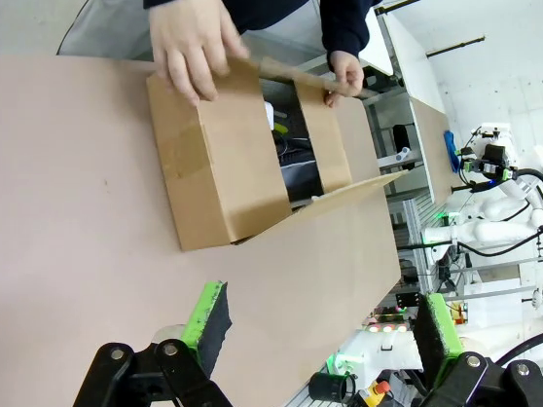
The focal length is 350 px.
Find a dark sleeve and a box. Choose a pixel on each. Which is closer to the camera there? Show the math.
Dark sleeve: pixel (346, 2), depth ≈ 61.1 cm
Box: pixel (225, 185), depth ≈ 41.2 cm
Compare the depths: 41.2 < 61.1
Closer to the camera: box
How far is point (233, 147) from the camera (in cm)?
43.2
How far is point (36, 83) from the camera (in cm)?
32.1
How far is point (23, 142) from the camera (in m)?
0.31
